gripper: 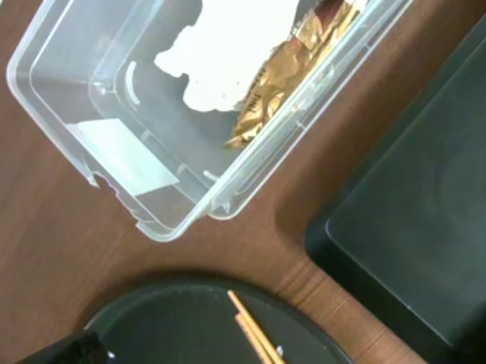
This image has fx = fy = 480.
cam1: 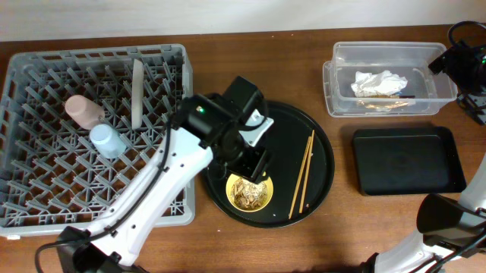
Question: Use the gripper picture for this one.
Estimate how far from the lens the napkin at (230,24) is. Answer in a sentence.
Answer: The camera's distance to the napkin at (230,24) comes out to 0.369 meters.

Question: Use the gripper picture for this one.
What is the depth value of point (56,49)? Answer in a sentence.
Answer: Looking through the camera, point (56,49) is about 0.397 meters away.

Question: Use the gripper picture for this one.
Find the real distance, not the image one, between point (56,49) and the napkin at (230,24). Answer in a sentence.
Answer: Point (56,49) and the napkin at (230,24) sit about 0.137 meters from each other.

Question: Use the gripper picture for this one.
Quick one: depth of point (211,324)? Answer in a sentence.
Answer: The depth at point (211,324) is 0.477 meters.

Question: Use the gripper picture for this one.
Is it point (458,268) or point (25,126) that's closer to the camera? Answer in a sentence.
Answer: Out of point (458,268) and point (25,126), closest to the camera is point (458,268).

